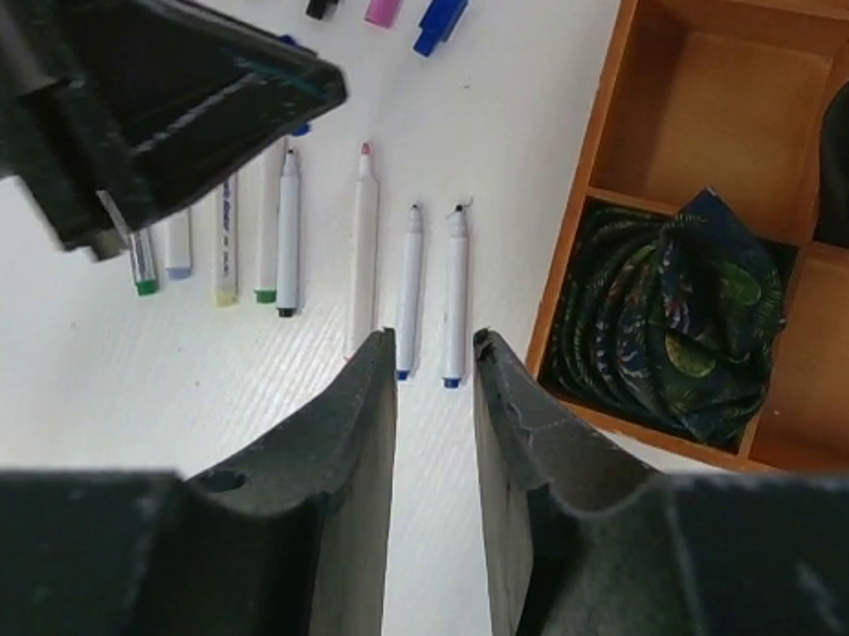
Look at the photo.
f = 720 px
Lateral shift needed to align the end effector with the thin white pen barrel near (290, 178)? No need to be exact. Left: 74 mm.
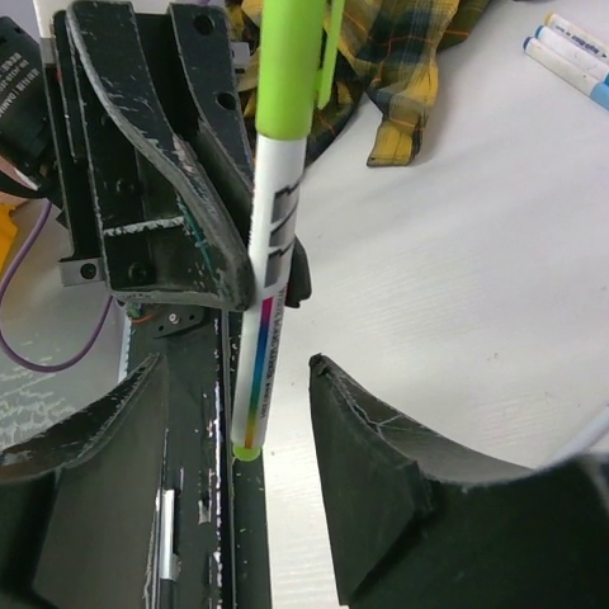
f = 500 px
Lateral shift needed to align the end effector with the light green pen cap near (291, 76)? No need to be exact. Right: 10 mm.
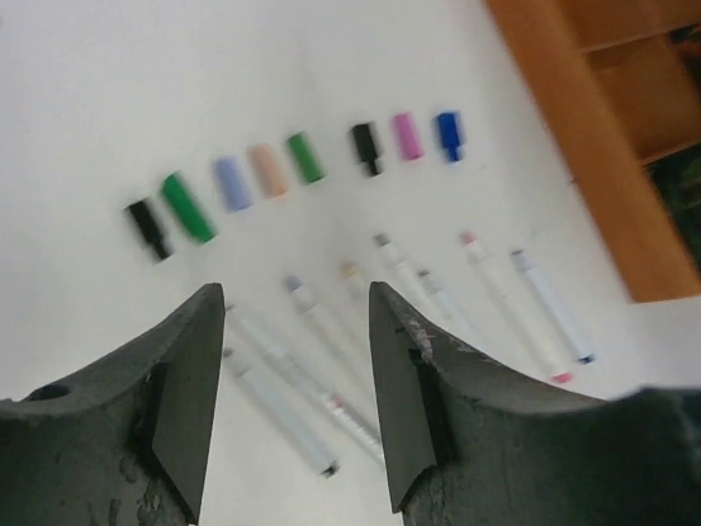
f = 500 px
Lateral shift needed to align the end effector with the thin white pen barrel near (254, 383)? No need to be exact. Left: 23 mm.
